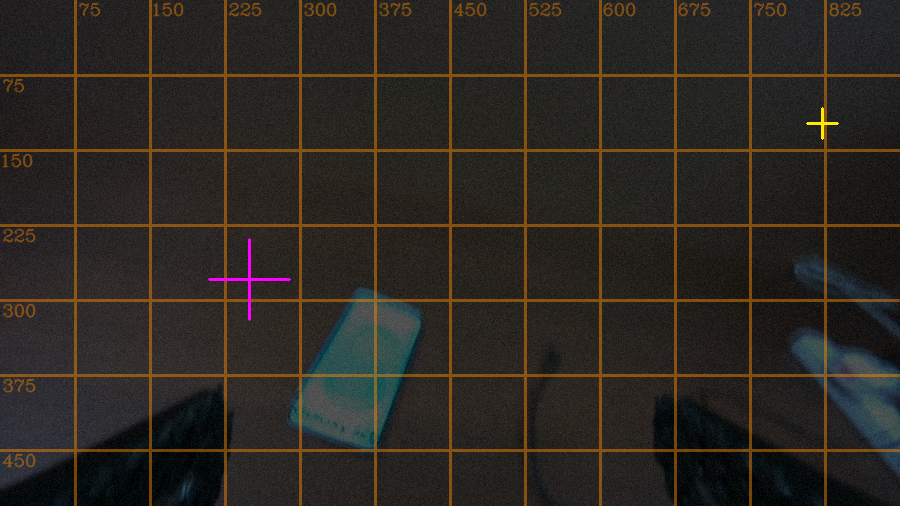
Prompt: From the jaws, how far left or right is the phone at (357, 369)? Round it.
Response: Left: 3 inches

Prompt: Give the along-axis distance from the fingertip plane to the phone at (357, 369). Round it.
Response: ~9 inches

